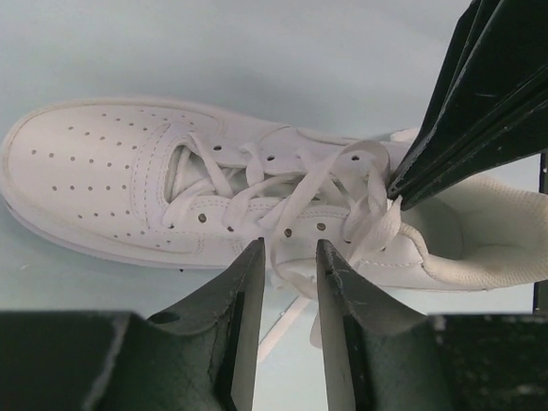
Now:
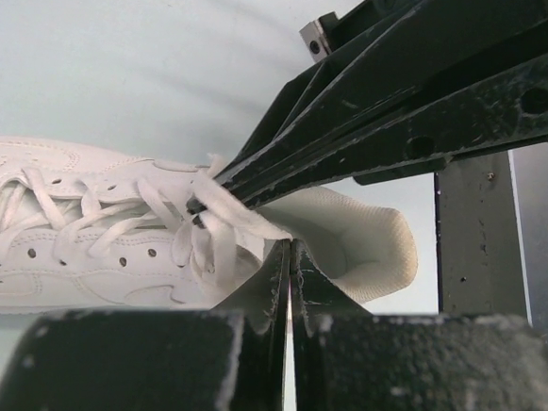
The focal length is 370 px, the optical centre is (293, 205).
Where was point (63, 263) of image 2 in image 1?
[231, 229]
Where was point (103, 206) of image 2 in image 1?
[266, 177]
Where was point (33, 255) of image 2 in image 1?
[203, 220]
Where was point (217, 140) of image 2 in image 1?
[332, 106]
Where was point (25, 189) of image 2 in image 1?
[191, 153]
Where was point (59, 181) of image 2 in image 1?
[220, 148]
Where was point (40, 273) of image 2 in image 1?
[205, 237]
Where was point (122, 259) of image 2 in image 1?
[287, 230]
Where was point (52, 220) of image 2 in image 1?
[219, 186]
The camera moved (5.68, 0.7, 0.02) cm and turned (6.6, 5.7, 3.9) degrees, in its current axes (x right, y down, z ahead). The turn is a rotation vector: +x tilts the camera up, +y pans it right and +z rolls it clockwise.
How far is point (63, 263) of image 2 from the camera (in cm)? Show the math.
Same point in image 1: (231, 229)
Lens distortion: small
Corrected for the turn = (231, 229) rotated by (-6.6, -5.7, -3.9) degrees = (194, 279)
Shift in x = 194 - 63 = 131 px
Pixels from centre = 194 - 293 = -99 px
Depth = (focal length × move right - pixels from centre × move ahead) / shift = (370 × 5.68 - (-99) × 0.02) / 131 = (2101.6 - (-1.98)) / 131 = 2103.58 / 131 = 16.1 cm
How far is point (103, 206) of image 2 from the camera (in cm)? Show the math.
Same point in image 1: (266, 177)
Lens distortion: small
Corrected for the turn = (266, 177) rotated by (-6.6, -5.7, -3.9) degrees = (228, 223)
Shift in x = 228 - 103 = 125 px
Pixels from centre = 228 - 293 = -65 px
Depth = (focal length × move right - pixels from centre × move ahead) / shift = (370 × 5.68 - (-65) × 0.02) / 125 = (2101.6 - (-1.3)) / 125 = 2102.9 / 125 = 16.8 cm
